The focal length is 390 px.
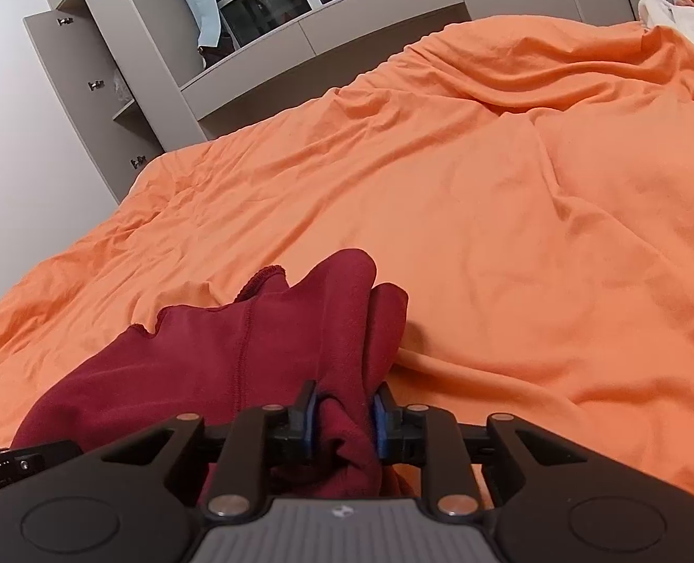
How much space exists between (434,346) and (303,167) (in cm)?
55.8

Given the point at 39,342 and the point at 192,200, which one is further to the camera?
the point at 192,200

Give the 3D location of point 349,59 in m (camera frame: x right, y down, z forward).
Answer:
(0.011, -1.023, 1.590)

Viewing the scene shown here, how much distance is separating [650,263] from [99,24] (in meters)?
2.453

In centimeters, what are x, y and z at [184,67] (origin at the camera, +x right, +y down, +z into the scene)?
(-85.1, -114.1, 171.5)

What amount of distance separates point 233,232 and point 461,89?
0.464 m

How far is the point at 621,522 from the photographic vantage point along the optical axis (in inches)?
1.55

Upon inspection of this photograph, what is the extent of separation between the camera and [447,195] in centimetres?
37.4

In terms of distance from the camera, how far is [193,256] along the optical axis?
590 millimetres

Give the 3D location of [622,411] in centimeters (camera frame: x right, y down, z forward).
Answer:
(12.7, 5.8, 13.9)

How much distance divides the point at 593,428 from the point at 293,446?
134 millimetres

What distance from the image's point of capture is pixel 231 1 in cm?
190.6

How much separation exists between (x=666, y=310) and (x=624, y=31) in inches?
23.76

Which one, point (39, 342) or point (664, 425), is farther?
point (39, 342)

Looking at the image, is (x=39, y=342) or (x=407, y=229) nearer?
(x=407, y=229)

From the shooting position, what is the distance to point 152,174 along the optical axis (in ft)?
3.912

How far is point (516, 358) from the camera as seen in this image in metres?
0.193

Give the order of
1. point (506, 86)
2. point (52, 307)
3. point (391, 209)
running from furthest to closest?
point (52, 307) > point (506, 86) > point (391, 209)

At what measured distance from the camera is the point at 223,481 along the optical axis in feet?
0.192

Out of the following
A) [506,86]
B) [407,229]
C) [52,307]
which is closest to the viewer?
[407,229]

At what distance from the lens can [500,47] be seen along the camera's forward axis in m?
0.555

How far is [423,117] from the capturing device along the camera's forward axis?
64.1 centimetres

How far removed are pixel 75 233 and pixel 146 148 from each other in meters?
0.740
